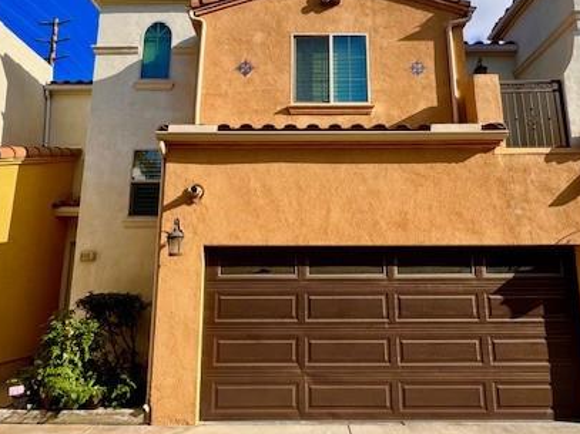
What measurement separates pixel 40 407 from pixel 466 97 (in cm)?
895

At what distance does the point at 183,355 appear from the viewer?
699cm

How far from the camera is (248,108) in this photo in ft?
27.9

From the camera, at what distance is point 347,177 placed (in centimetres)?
738

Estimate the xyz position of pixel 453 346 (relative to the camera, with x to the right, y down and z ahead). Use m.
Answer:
(2.58, 2.03, 7.13)

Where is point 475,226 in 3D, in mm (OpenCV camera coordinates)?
(2979, 149, 7185)

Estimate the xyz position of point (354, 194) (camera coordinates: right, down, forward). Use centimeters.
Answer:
(105, -38, 734)

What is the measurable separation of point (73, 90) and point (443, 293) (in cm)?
1174

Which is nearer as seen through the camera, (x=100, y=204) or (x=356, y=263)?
(x=356, y=263)

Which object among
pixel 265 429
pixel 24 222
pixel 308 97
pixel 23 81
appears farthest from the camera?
pixel 23 81

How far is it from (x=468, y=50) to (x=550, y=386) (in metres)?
7.70

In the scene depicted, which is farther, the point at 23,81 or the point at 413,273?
the point at 23,81

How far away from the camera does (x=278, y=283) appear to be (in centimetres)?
738

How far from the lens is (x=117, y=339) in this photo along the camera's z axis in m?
8.96

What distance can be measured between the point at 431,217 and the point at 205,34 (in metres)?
5.52

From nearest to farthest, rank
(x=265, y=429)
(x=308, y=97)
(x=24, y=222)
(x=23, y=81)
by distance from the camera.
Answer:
(x=265, y=429)
(x=308, y=97)
(x=24, y=222)
(x=23, y=81)

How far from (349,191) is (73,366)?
519 centimetres

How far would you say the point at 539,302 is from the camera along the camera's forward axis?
23.7 feet

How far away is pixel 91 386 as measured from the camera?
718 centimetres

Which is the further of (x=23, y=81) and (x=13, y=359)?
(x=23, y=81)

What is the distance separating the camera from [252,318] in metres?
7.29

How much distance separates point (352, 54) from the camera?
8.65 m

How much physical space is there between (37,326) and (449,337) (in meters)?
9.01
